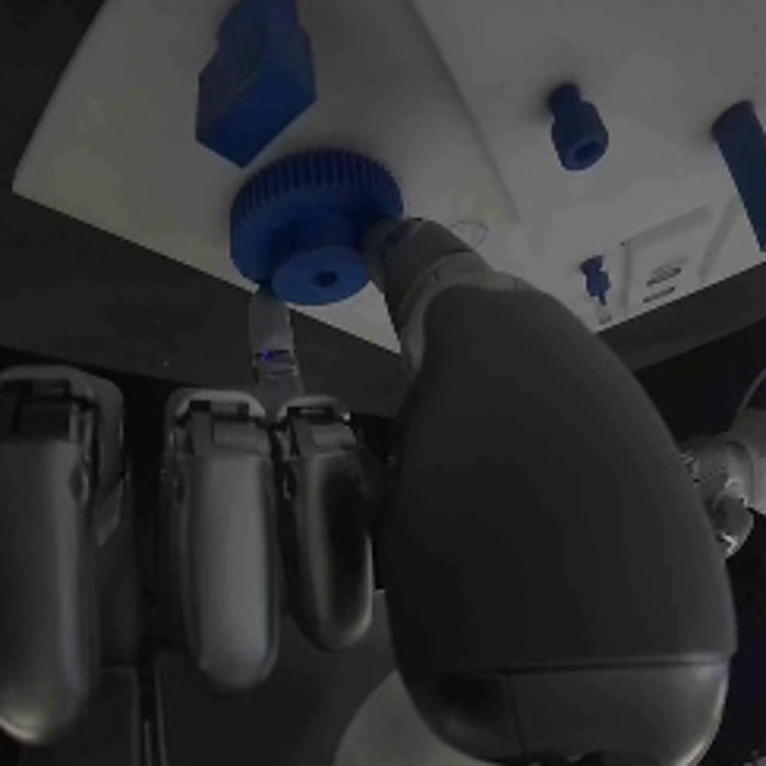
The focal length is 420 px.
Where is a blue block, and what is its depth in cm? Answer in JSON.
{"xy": [253, 74], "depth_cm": 6.4}
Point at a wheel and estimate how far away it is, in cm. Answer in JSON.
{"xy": [316, 219], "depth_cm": 12.2}
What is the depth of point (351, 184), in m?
0.115
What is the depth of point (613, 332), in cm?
37.8
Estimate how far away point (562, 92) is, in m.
0.091
